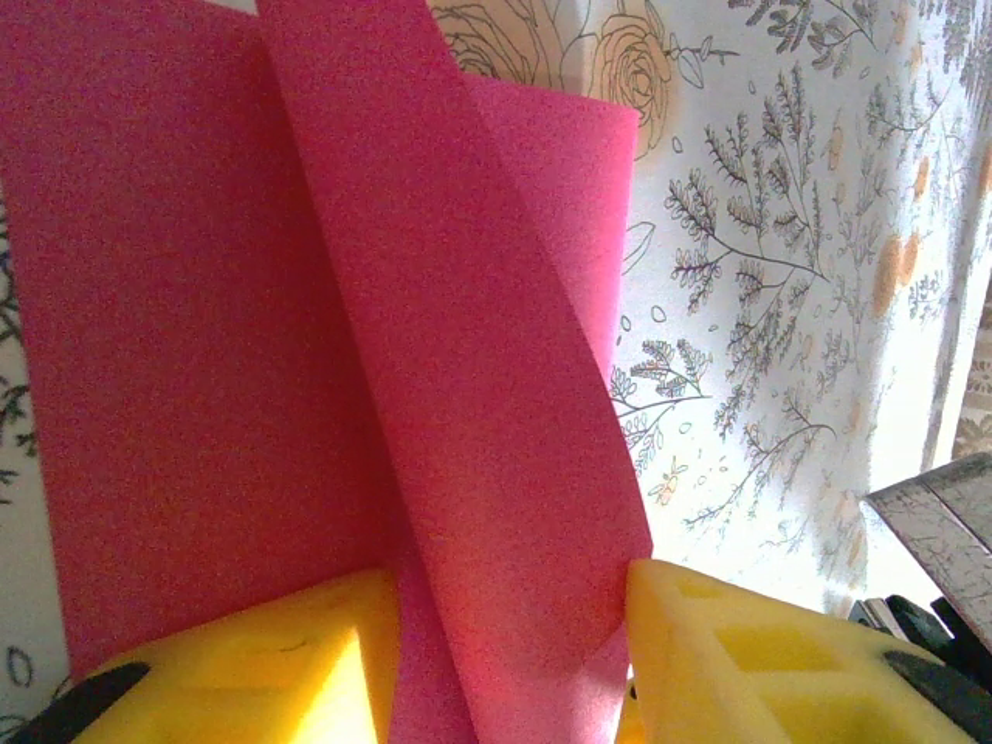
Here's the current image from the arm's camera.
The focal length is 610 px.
- the paper seen at <222, 464> gripper-relative location: 4 cm to the left / 3 cm up / 1 cm back
